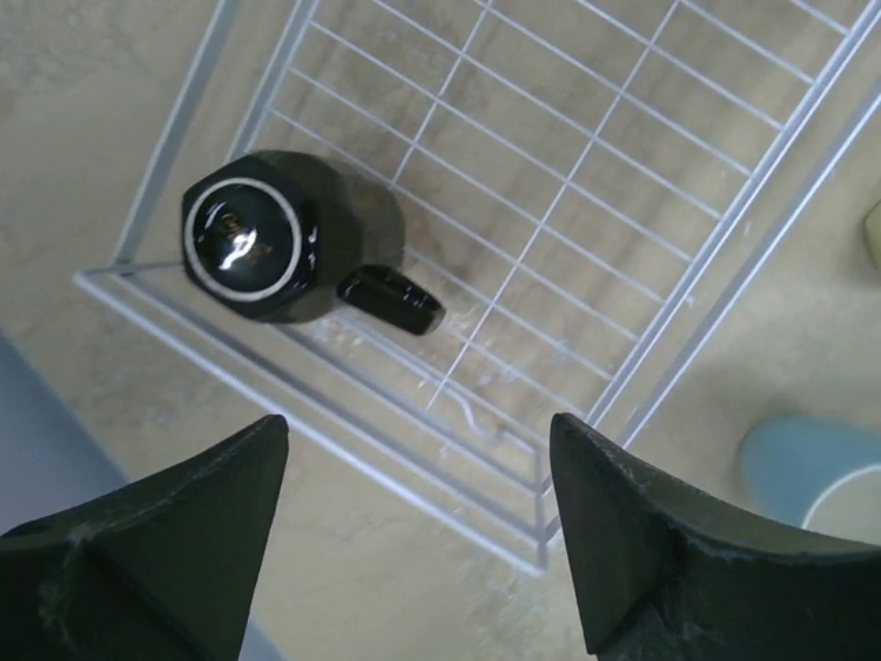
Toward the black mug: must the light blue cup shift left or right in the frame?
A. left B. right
A

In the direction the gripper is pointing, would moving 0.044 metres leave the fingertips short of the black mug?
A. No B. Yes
B

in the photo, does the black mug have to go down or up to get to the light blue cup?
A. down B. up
A

